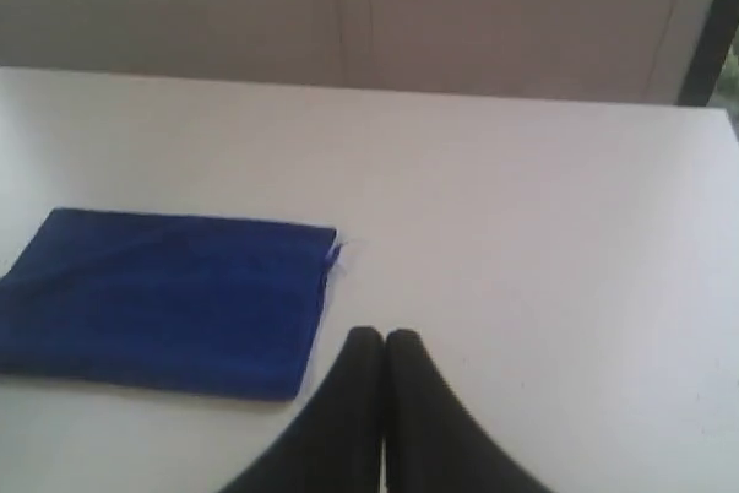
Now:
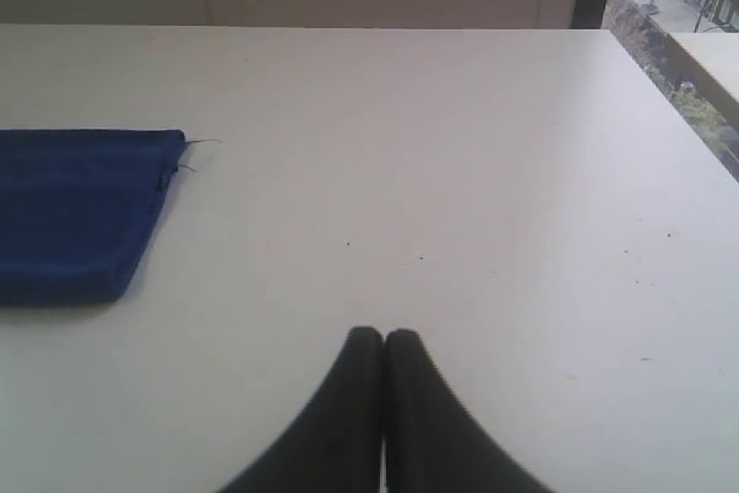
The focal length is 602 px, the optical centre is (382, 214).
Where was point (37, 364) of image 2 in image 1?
[244, 447]
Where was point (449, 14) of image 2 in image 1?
[572, 47]
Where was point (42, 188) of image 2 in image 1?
[235, 282]
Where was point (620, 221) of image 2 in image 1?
[699, 364]
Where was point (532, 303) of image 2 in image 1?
[610, 442]
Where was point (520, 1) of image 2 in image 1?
[647, 38]
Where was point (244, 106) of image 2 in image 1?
[382, 197]
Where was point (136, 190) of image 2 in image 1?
[303, 293]
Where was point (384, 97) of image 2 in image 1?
[502, 195]
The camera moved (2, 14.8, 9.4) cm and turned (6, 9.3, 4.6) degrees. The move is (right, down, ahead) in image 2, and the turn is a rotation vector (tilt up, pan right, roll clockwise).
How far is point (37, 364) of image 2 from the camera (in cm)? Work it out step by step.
Match in image 1: (244, 447)
Lens distortion: small
Without the rotation = (244, 447) rotated by (-6, -9.3, -4.6) degrees = (151, 553)
Disparity in y = 553 - 364 = 189 px
Pixels from centre = 553 - 214 = 339 px
Depth = (focal length × move down - pixels from centre × move ahead) / disparity = (602 × 14.8 - 339 × 9.4) / 189 = (8909.6 - 3186.6) / 189 = 5723 / 189 = 30.3 cm
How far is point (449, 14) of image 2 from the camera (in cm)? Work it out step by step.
Match in image 1: (572, 47)
Lens distortion: small
Without the rotation = (572, 47) rotated by (-6, -9.3, -4.6) degrees = (455, 108)
Disparity in y = 108 - 14 = 94 px
Pixels from centre = 108 - 214 = -106 px
Depth = (focal length × move down - pixels from centre × move ahead) / disparity = (602 × 14.8 - (-106) × 9.4) / 94 = (8909.6 - (-996.4)) / 94 = 9906 / 94 = 105.4 cm
